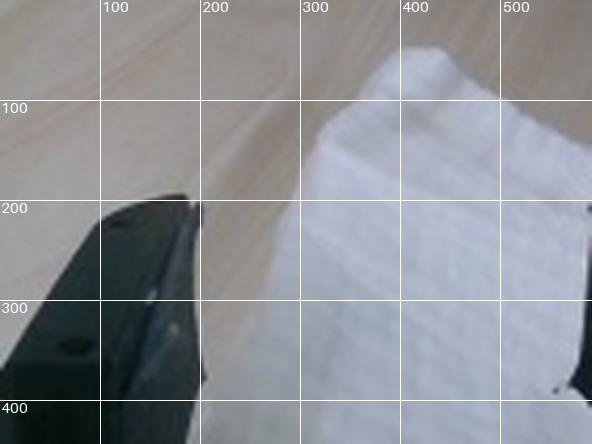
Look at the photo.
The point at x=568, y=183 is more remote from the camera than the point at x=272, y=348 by 39 mm.
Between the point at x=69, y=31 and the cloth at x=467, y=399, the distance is 124 mm.
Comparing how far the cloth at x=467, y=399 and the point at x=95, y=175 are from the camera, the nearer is the cloth at x=467, y=399.
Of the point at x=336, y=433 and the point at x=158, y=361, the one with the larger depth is the point at x=336, y=433.
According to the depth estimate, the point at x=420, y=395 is 162 mm from the camera.
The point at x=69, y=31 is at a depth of 215 mm.
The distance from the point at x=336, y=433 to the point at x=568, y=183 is 81 mm.
